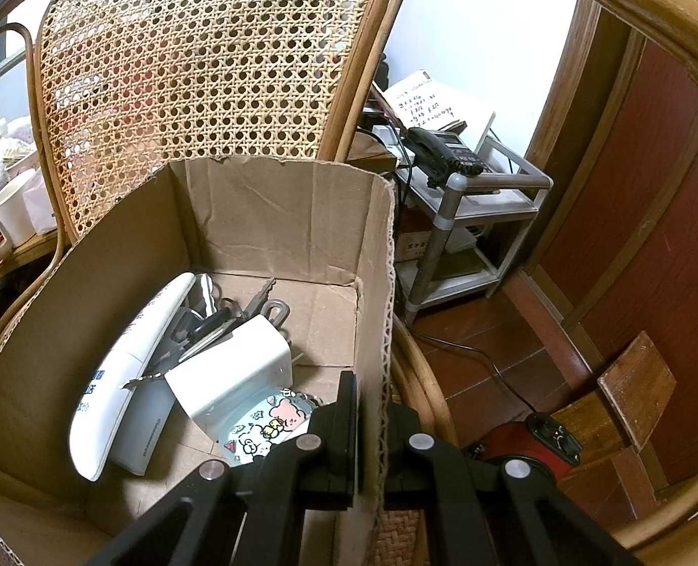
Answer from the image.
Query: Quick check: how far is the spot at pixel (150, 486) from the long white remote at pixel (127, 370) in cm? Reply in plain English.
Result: Just about 7.4 centimetres.
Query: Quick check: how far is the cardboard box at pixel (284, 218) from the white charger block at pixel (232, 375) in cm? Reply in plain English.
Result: Just about 12.0 centimetres.
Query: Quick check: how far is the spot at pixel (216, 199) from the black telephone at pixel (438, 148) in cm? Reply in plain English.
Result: Just about 50.0 centimetres.
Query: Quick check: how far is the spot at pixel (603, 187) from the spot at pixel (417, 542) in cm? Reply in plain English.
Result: Just about 94.9 centimetres.
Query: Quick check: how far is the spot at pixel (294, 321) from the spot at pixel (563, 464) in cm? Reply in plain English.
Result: Just about 52.2 centimetres.
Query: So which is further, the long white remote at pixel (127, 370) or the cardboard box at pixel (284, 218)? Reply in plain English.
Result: The cardboard box, I'd say.
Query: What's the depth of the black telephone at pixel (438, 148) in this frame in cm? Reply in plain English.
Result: The camera is 57.0 centimetres from the black telephone at pixel (438, 148).
